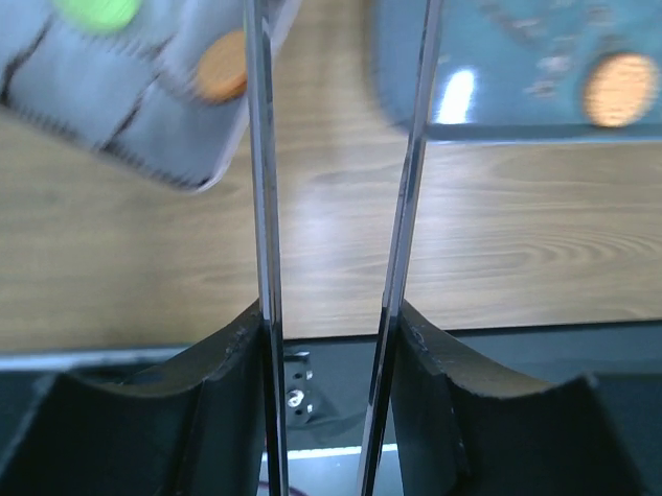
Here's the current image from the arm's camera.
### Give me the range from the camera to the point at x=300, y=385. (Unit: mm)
361 mm

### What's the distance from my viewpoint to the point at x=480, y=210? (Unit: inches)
12.7 in

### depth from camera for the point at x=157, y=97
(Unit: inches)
9.7 in

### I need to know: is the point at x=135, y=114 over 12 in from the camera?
no

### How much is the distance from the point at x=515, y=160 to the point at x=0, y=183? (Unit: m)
0.367 m

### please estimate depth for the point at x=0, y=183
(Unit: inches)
10.9 in

